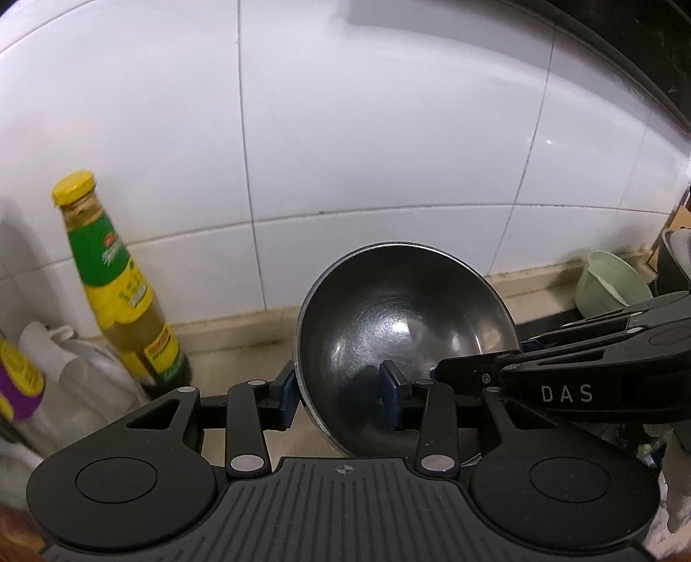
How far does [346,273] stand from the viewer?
0.511 feet

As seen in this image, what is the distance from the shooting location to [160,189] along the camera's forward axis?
25.2cm

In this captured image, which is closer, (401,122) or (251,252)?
(401,122)

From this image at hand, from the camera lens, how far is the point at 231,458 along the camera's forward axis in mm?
61

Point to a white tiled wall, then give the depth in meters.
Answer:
[346,130], 0.266 meters

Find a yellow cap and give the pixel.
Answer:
(73, 189)

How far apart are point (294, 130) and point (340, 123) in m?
0.04

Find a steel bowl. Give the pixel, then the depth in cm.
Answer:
(402, 320), 16.9 cm

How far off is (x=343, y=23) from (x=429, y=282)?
222 millimetres

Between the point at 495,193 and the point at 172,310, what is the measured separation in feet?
1.38

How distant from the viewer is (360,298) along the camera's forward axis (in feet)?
0.54

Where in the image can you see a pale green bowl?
(613, 285)

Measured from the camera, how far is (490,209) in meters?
0.37

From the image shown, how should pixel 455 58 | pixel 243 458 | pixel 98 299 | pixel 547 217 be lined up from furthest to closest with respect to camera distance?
pixel 547 217
pixel 455 58
pixel 98 299
pixel 243 458

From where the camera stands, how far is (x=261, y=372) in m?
0.37

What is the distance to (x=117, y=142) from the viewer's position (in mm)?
207

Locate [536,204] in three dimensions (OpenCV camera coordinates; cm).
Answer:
(27.3, -12.7, 38.7)

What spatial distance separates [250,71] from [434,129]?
183 millimetres

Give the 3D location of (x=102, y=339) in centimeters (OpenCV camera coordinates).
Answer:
(-32.1, 6.1, 33.7)

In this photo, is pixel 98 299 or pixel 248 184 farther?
pixel 248 184

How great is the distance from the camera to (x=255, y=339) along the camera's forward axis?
395mm
